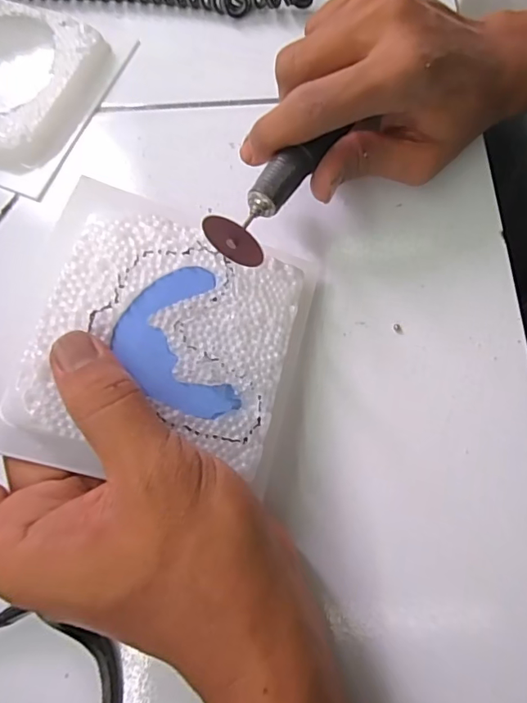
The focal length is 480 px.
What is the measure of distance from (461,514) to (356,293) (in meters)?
0.121

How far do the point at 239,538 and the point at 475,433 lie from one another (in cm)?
13.6

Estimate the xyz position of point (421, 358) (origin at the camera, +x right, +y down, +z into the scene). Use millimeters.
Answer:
(84, 3, 250)

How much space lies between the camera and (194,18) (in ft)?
1.004

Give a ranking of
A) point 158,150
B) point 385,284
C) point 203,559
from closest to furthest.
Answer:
point 203,559, point 385,284, point 158,150

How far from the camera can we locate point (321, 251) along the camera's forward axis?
26.6 centimetres

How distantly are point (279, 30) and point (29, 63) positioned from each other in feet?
0.566

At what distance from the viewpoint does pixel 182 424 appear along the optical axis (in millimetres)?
209

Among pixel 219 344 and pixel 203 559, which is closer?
pixel 203 559

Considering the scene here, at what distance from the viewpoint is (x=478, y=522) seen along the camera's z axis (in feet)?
0.768

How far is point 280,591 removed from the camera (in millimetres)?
178

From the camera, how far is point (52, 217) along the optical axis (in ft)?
0.928

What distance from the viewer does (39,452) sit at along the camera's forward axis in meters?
0.207

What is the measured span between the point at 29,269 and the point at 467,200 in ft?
0.820

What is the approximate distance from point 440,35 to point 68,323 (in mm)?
210

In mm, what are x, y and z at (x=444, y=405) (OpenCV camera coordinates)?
(94, 27, 245)

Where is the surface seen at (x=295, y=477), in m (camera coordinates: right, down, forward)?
(0.017, 0.059, 0.241)

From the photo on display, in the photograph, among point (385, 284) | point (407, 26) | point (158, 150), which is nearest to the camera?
point (407, 26)

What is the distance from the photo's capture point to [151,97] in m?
0.298

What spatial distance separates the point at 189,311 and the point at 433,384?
0.130 metres

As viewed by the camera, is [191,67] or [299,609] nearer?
[299,609]

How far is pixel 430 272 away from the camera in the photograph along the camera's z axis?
258 millimetres
